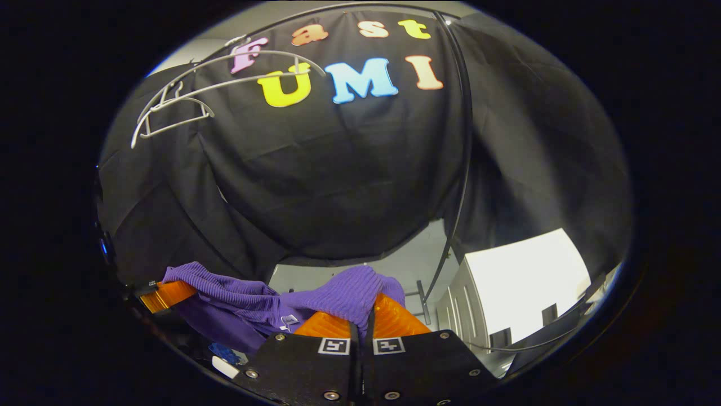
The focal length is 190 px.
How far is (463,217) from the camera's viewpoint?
3.896 ft

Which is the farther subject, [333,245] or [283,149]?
[333,245]

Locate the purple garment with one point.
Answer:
[349,293]

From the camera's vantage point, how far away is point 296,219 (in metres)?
1.131

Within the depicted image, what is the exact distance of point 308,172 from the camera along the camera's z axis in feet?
3.296

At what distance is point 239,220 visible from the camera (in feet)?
3.424

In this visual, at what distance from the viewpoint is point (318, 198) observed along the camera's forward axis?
3.543 ft

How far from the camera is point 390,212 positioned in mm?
1188

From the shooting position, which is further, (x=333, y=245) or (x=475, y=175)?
(x=333, y=245)

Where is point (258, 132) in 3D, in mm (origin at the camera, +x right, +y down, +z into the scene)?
(-616, -504, 856)

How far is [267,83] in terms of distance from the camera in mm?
709

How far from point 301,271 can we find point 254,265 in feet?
1.213

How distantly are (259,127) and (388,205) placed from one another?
99.8cm

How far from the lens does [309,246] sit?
4.109ft

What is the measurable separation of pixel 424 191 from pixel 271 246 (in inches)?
48.61

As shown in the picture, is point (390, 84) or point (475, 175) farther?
point (475, 175)

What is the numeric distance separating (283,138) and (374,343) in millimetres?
1088

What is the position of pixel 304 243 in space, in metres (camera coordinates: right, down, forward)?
(-0.415, 0.302, 1.235)
